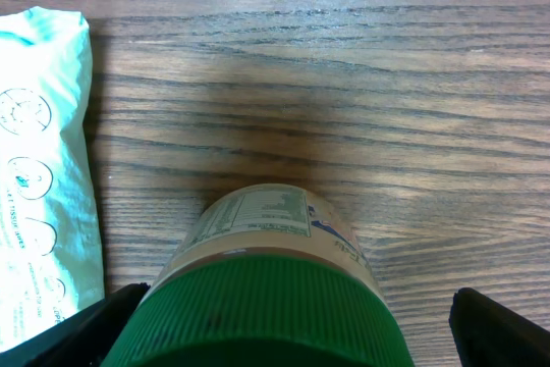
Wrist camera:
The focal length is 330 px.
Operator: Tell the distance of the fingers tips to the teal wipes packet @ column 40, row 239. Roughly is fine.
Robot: 8 cm
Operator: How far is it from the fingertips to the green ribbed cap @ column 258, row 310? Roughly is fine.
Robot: 4 cm
